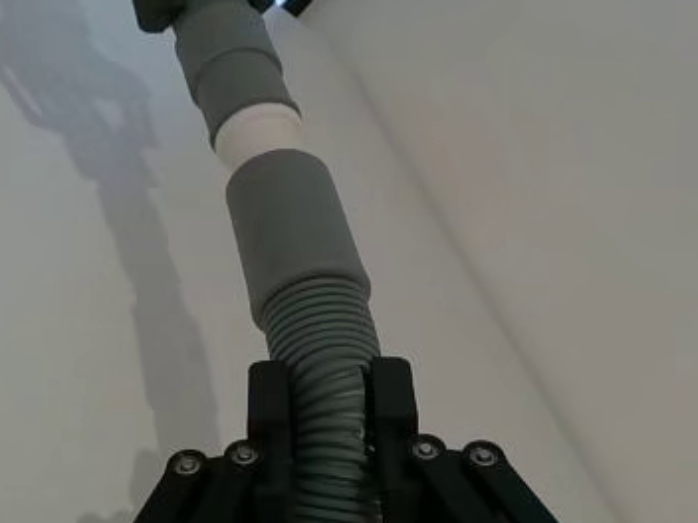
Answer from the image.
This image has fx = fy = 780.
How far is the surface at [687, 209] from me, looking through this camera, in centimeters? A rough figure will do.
I'd estimate 63 cm.
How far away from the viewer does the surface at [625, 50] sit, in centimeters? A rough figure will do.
It's roughly 70 cm from the lens.
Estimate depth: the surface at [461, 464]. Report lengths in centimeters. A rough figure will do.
15 cm or so.
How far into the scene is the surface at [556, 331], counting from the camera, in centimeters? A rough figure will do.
68 cm from the camera.
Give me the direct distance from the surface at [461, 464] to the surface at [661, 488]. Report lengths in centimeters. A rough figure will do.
roughly 50 cm
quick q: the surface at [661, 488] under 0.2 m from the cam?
no
